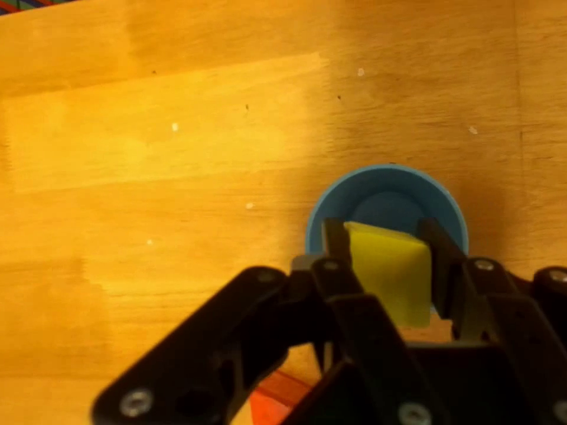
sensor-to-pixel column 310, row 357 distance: 31cm
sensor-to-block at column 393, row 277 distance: 15cm
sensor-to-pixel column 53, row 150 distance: 37cm
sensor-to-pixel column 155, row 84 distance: 35cm
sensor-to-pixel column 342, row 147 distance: 31cm
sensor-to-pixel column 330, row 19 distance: 31cm
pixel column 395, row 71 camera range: 29cm
